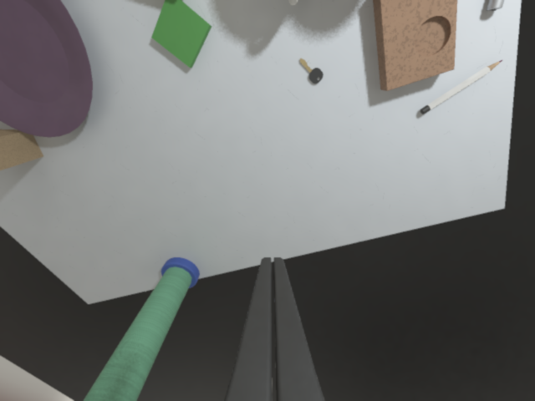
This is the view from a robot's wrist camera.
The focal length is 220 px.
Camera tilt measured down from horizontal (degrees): 60 deg
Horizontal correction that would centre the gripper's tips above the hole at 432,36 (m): 0.204 meters
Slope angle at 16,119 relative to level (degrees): 25 deg
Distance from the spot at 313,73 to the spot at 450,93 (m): 0.194 meters
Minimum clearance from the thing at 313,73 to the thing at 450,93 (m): 0.153 meters
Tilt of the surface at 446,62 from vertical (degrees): 90 deg
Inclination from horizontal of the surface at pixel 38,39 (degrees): 0 deg
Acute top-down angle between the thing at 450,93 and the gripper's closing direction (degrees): 38 deg
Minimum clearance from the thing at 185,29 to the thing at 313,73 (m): 0.130 meters
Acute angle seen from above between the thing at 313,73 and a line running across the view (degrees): 42 deg
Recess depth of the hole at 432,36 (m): 0.007 meters
